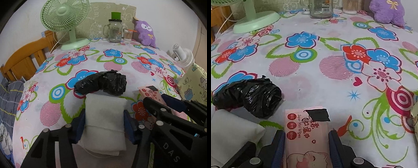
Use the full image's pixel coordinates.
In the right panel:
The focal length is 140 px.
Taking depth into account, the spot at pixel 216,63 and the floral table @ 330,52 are 25.6 cm apart.
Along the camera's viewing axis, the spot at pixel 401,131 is 13.7 cm out.
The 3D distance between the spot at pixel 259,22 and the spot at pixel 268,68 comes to 24.3 cm.
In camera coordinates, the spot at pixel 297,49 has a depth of 26.9 cm.
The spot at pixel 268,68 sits 23.0 cm from the camera.
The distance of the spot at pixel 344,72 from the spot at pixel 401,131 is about 11.8 cm.
